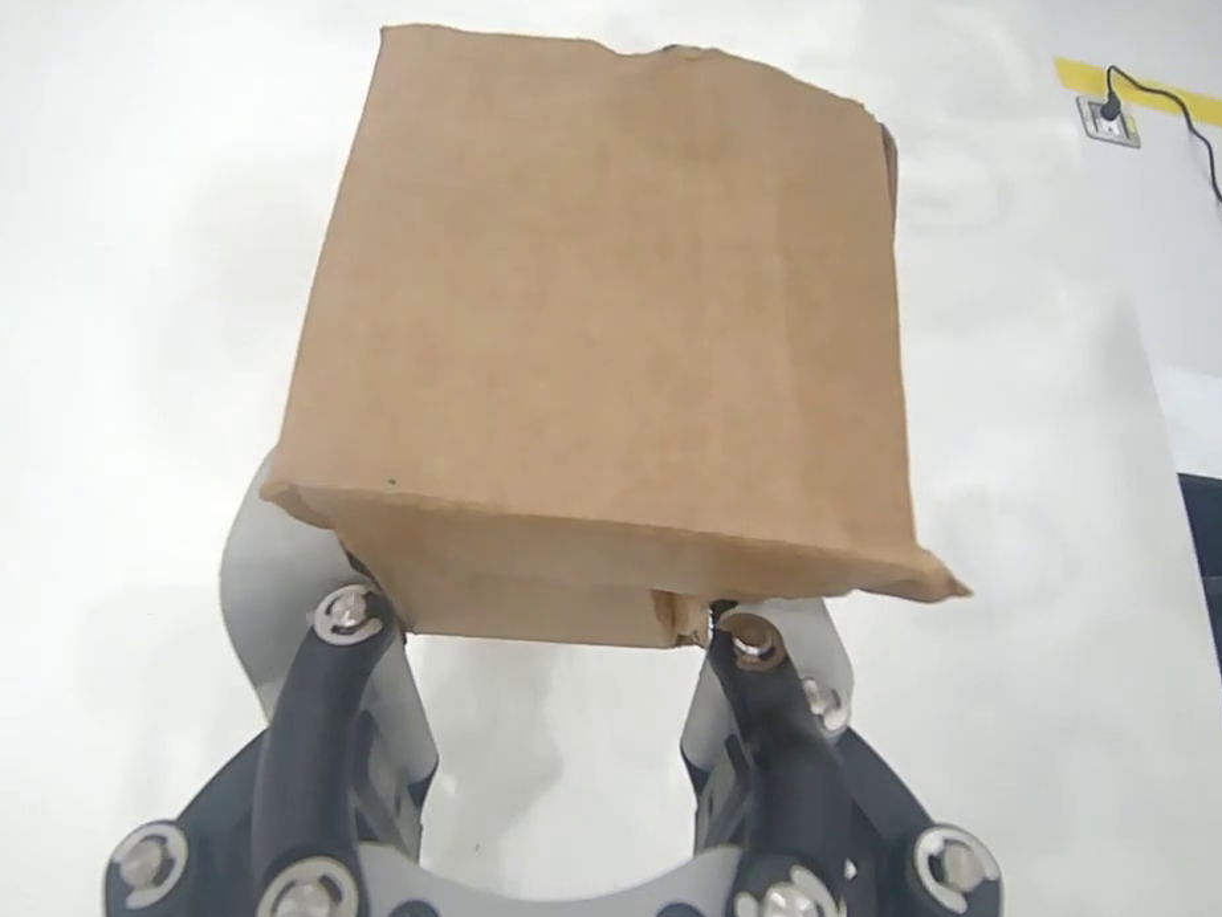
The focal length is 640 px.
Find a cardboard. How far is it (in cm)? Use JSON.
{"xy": [595, 380], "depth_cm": 7.4}
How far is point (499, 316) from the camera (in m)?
0.077
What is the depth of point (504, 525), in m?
0.069
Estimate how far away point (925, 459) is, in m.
0.242
